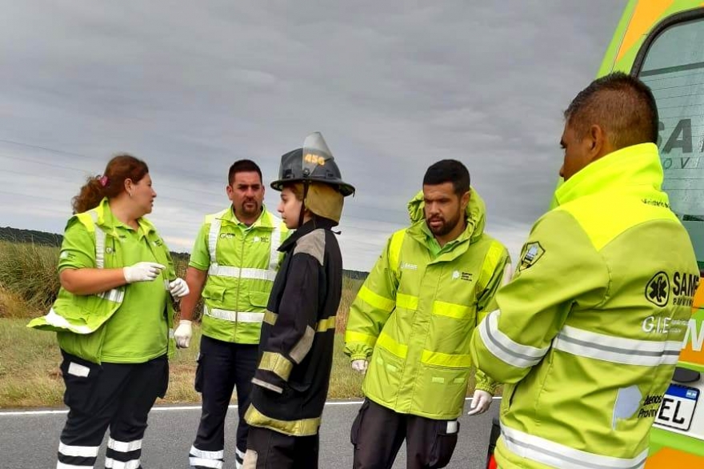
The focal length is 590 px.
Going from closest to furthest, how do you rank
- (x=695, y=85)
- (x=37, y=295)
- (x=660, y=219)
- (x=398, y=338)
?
1. (x=660, y=219)
2. (x=695, y=85)
3. (x=398, y=338)
4. (x=37, y=295)

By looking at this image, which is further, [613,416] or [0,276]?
[0,276]

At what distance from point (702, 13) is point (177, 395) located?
6.29 m

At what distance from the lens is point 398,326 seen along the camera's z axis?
338 cm

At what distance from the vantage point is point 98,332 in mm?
3441

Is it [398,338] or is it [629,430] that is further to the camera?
[398,338]

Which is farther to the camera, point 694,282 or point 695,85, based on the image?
point 695,85

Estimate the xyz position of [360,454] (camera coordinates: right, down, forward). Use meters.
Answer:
(0.05, 1.24, 3.32)

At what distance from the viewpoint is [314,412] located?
9.71 feet

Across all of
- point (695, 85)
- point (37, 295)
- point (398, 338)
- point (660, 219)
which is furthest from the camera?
point (37, 295)

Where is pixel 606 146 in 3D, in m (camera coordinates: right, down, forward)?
(0.85, -0.29, 1.96)

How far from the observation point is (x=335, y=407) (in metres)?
7.12

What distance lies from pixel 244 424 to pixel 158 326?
1.10 m

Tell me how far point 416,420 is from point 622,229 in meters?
1.88

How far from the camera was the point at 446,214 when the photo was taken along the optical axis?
10.9ft

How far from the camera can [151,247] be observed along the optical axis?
151 inches

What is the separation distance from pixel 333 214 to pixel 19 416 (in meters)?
4.42

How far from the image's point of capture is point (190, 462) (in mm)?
4441

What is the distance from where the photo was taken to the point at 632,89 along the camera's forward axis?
6.50 feet

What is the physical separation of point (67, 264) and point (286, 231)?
175 centimetres

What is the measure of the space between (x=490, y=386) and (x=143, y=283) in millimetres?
2176

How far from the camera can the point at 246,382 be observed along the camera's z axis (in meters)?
4.44

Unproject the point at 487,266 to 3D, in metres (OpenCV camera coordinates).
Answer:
(0.77, 0.18, 3.33)
